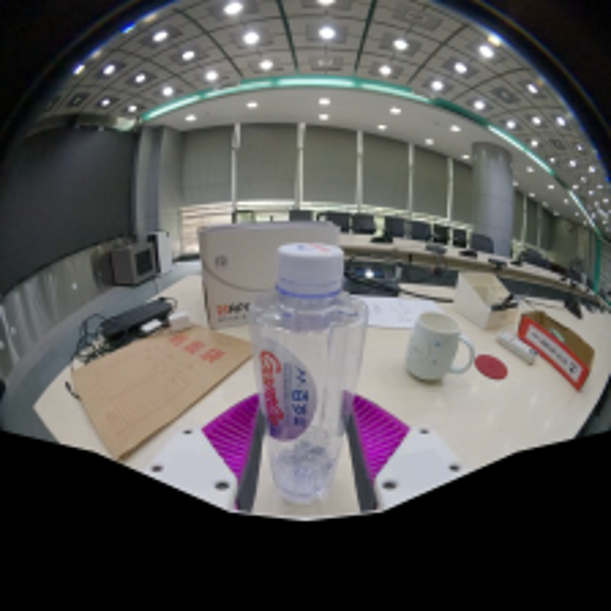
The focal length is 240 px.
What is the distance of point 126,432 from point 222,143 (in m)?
5.613

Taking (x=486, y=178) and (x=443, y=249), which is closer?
(x=443, y=249)

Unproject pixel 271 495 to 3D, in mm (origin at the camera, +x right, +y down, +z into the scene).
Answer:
(-36, 194, 180)

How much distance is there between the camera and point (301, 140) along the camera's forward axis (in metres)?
4.325

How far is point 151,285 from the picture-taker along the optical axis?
3224mm

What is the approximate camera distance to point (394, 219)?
4.914 meters

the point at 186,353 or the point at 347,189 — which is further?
the point at 347,189

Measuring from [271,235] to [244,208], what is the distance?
4.901 meters

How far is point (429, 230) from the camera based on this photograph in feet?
16.650

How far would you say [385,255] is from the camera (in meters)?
1.840

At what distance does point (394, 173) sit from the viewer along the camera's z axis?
15.738 feet

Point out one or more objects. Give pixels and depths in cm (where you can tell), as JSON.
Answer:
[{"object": "white table", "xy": [505, 410]}, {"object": "clear plastic water bottle", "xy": [306, 355]}, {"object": "cardboard box", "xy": [241, 274], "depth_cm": 48.6}, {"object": "white mug", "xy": [437, 347], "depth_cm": 32.1}, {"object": "flat brown cardboard sheet", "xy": [151, 388], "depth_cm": 30.2}, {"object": "red box", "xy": [555, 342]}]

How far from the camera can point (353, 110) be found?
10.400 feet

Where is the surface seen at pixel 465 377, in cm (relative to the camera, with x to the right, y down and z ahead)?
(29.4, 13.7, 35.5)

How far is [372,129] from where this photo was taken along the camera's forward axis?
4.090 m

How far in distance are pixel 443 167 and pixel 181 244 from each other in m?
6.882

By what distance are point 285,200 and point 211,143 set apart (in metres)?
2.240

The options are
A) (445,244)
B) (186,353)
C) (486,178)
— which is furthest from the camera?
(445,244)
